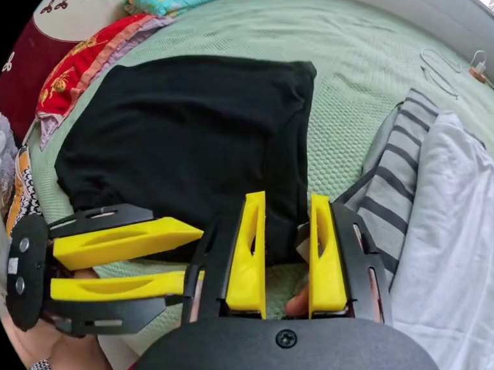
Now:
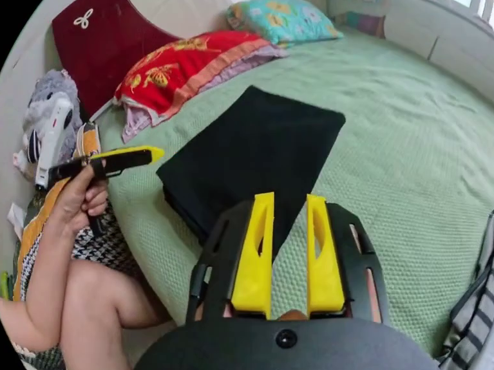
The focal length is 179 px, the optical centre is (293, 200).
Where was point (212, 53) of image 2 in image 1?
[101, 45]
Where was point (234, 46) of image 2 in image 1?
[120, 31]
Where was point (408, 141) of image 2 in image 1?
[259, 54]
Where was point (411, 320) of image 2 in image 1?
hidden
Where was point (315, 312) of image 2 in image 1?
on the gripper
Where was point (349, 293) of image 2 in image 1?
on the gripper
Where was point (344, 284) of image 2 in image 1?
on the gripper
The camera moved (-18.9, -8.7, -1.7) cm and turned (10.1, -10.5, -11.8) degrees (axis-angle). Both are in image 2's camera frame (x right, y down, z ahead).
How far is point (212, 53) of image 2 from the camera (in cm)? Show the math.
Match in image 1: (101, 45)
Lens distortion: too large to triangulate
Estimated depth ≈ 39.7 cm
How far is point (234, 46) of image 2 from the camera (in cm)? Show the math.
Match in image 1: (120, 31)
Lens distortion: too large to triangulate
Estimated depth ≈ 42.4 cm
